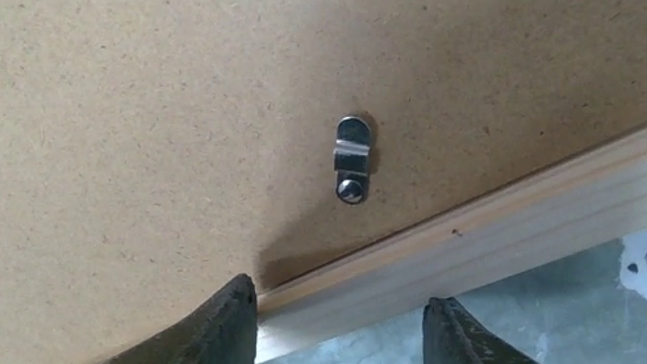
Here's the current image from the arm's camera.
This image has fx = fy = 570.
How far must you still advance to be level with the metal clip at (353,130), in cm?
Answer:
approximately 1.3 centimeters
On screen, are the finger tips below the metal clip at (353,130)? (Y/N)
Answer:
Y
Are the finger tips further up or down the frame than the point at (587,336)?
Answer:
up
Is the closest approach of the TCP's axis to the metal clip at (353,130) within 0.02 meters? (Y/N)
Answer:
N
